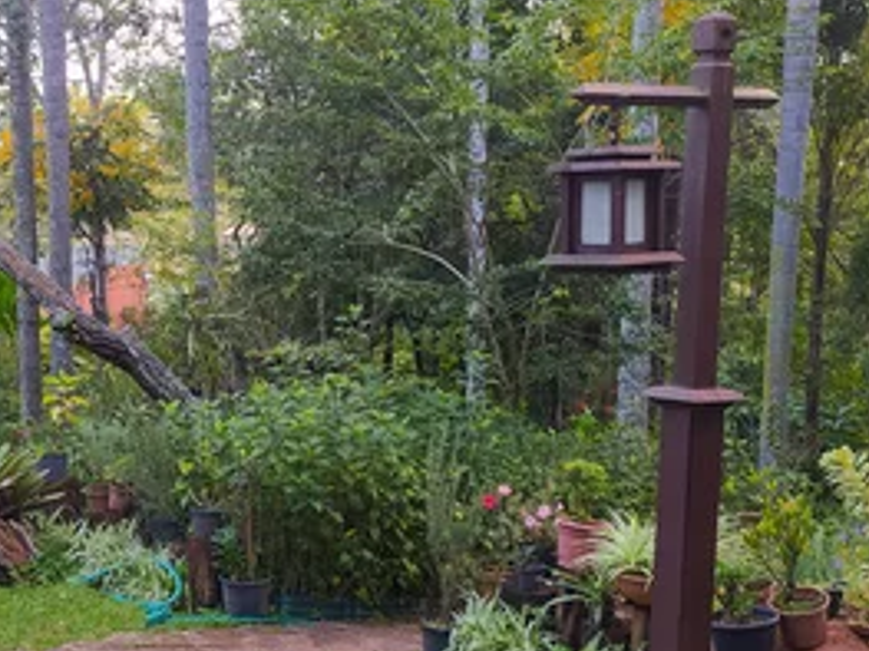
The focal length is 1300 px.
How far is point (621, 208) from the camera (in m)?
2.787
